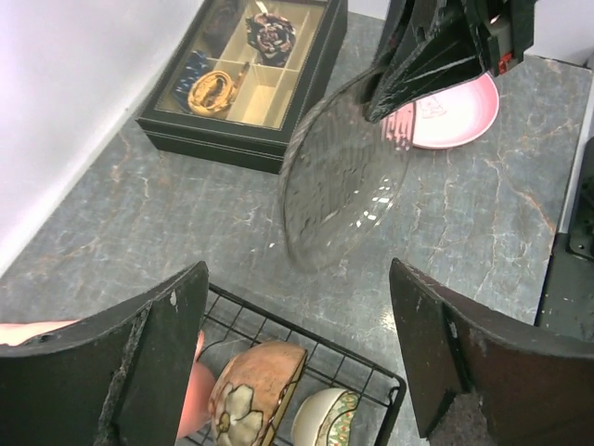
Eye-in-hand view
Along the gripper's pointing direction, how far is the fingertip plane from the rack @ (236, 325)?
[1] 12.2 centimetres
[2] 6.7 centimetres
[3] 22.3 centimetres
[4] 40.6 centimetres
1

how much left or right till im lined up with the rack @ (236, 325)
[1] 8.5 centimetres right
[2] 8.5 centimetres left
2

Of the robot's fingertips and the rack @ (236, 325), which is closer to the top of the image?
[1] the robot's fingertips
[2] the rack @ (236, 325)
1

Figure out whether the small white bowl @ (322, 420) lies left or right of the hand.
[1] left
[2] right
2

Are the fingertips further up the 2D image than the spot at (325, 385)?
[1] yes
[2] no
1

